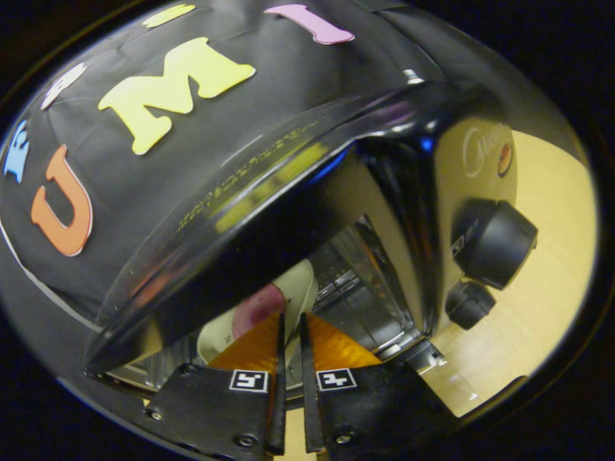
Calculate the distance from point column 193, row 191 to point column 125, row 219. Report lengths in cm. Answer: 19.0 cm
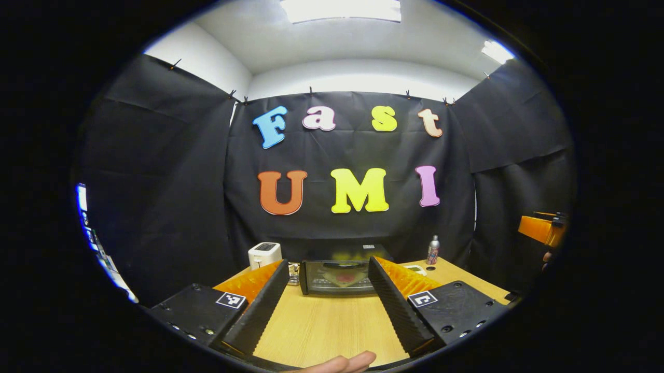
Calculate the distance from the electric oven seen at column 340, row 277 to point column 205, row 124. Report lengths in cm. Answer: 116.3 cm
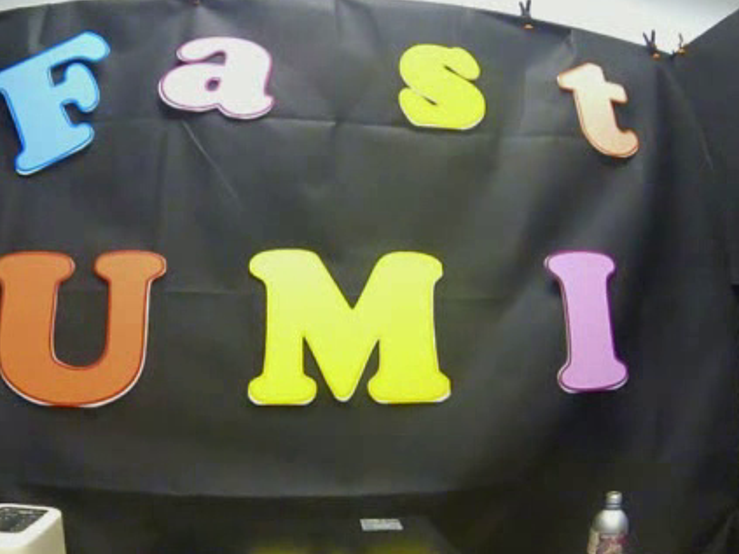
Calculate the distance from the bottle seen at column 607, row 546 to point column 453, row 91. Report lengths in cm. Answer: 101.8 cm
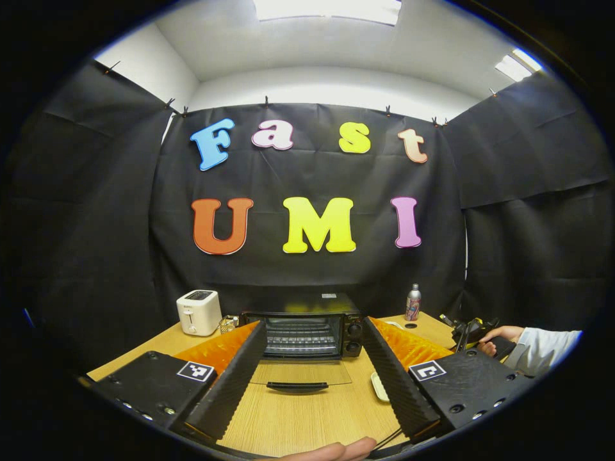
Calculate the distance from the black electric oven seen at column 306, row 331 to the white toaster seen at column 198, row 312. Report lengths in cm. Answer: 37.9 cm
